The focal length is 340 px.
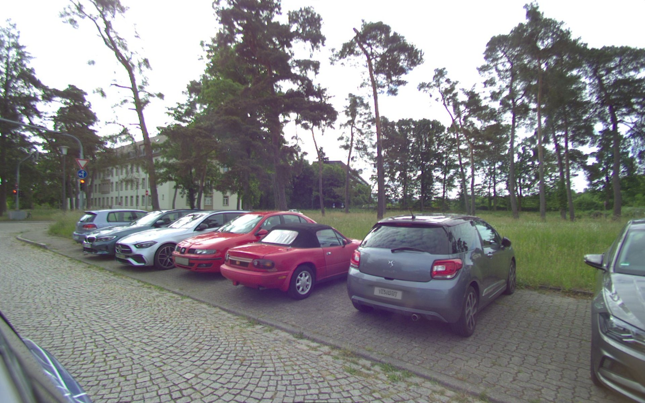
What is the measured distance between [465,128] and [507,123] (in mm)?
8529

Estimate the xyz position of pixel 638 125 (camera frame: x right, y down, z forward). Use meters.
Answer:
(33.35, -7.59, 34.77)

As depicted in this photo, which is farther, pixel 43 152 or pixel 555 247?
pixel 43 152

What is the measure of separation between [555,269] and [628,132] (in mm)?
43016

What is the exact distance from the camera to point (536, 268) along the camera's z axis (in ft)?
22.8

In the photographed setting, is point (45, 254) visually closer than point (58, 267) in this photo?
No

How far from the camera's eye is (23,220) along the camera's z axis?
38328 millimetres

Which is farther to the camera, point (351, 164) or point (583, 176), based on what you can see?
point (351, 164)

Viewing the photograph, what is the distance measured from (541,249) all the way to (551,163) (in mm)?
47331

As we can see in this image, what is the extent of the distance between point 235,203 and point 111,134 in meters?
45.1

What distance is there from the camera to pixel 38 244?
45.4 ft

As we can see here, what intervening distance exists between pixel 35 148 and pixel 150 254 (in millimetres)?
43852

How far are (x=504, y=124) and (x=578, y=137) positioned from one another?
10121 millimetres

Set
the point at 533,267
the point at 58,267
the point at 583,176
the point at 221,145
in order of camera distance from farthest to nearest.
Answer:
the point at 583,176
the point at 221,145
the point at 58,267
the point at 533,267

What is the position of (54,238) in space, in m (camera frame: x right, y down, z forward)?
(-13.03, 1.83, 16.62)

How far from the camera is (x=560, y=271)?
21.7ft

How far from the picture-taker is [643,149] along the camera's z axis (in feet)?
117

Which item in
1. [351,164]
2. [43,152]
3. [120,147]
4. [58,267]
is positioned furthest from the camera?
[351,164]

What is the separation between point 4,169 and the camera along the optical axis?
40.0m

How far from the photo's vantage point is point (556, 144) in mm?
43505

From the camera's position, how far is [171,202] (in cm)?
6334

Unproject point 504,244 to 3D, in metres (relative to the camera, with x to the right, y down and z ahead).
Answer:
(3.09, 0.71, 5.55)

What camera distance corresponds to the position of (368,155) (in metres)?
58.3
